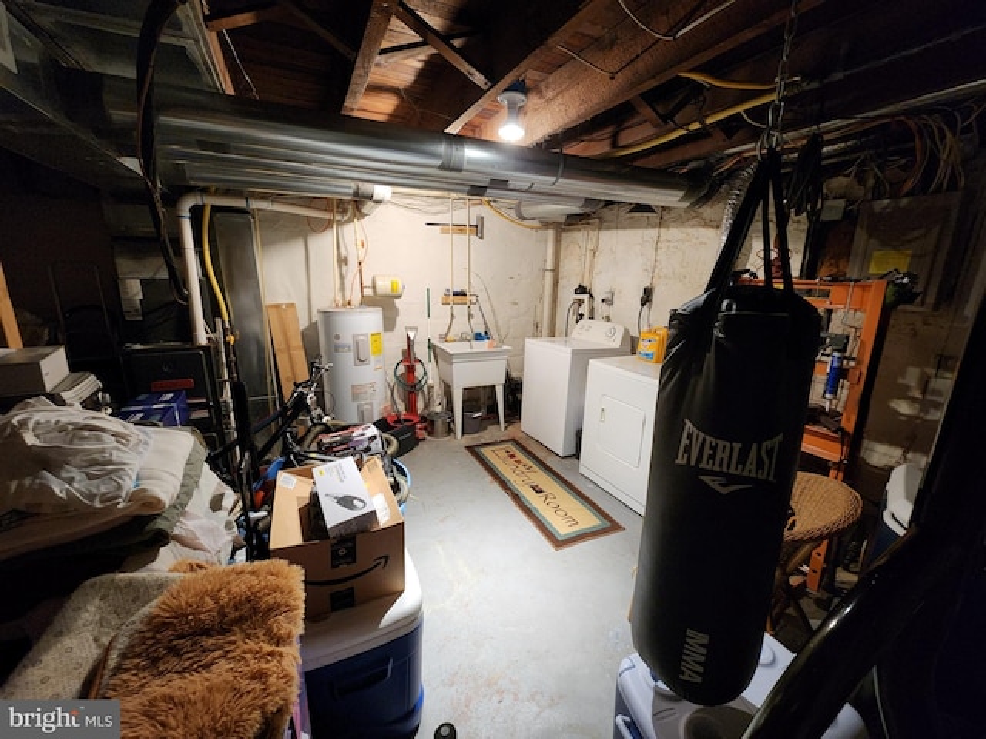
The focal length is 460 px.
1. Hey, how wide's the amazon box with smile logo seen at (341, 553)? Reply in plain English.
Just about 0.38 m.
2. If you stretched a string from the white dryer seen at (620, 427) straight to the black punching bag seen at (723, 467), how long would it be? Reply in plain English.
It's about 1.88 m.
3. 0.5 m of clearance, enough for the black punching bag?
Yep
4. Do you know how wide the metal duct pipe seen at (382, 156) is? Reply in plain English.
Looks like 0.23 m.
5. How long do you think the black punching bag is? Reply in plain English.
It's about 1.21 m long.
